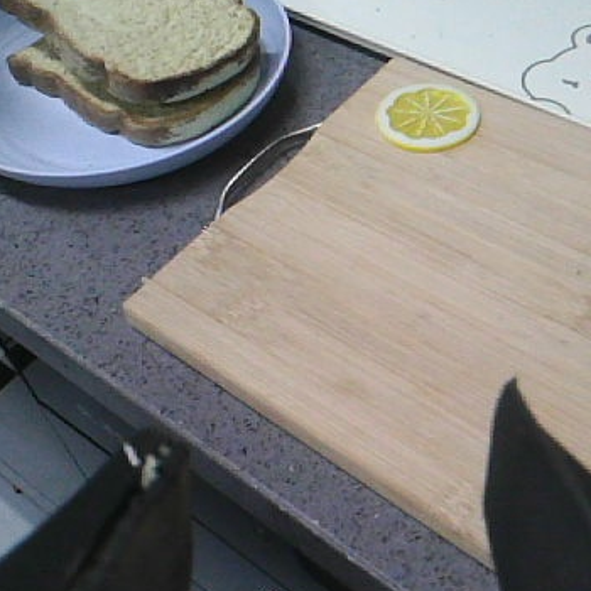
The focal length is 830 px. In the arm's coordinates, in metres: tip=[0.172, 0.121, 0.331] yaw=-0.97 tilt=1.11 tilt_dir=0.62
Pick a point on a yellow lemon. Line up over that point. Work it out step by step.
Yellow lemon: at (419, 115)
Where the gripper would land: below the image
Gap right in the image ≈ 0.044 m
Gap up in the image ≈ 0.325 m
Image right, in the arm's axes = (cos(yaw), sin(yaw)) = (cos(-0.97), sin(-0.97)) = (0.565, -0.825)
Image up, in the arm's axes = (-sin(yaw), cos(yaw)) = (0.825, 0.565)
Move = gap right * image right + gap up * image up = 0.044 * (0.565, -0.825) + 0.325 * (0.825, 0.565) = (0.293, 0.147) m
Goal = tip + move = (0.172, 0.121) + (0.293, 0.147) = (0.465, 0.268) m
Length of the move = sqrt(0.293^2 + 0.147^2) = 0.328 m
Lined up already (within 0.02 m)? 0.328 >= 0.02, so no
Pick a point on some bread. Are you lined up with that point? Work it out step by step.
Bread: at (142, 22)
Where the gripper would land: below the image
Gap right in the image ≈ -0.115 m
Gap up in the image ≈ 0.381 m
Image right, in the arm's axes = (cos(yaw), sin(yaw)) = (cos(-0.97), sin(-0.97)) = (0.565, -0.825)
Image up, in the arm's axes = (-sin(yaw), cos(yaw)) = (0.825, 0.565)
Move = gap right * image right + gap up * image up = -0.115 * (0.565, -0.825) + 0.381 * (0.825, 0.565) = (0.249, 0.310) m
Goal = tip + move = (0.172, 0.121) + (0.249, 0.310) = (0.421, 0.431) m
Length of the move = sqrt(0.249^2 + 0.310^2) = 0.398 m
Lined up (within 0.02 m)? 0.398 >= 0.02, so no
